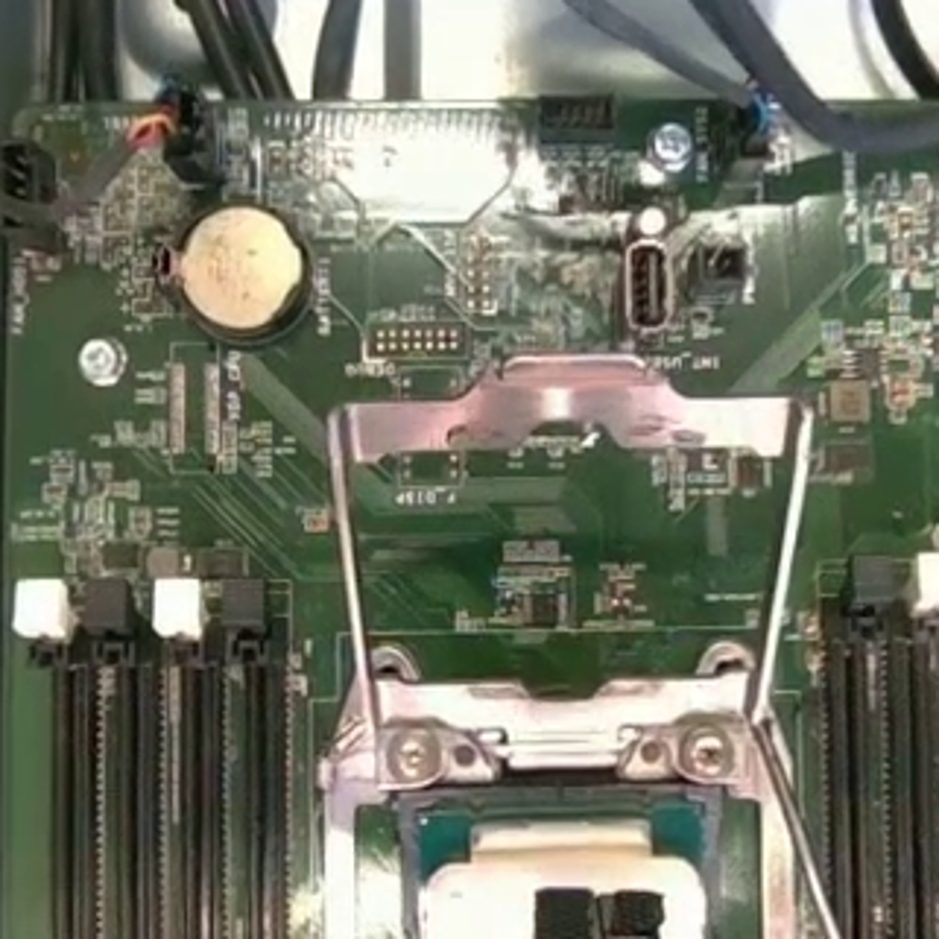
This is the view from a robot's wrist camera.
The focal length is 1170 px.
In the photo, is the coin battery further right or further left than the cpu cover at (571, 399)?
left
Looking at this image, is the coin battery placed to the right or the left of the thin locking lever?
left
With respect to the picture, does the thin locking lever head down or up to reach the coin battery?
up
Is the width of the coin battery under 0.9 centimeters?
no
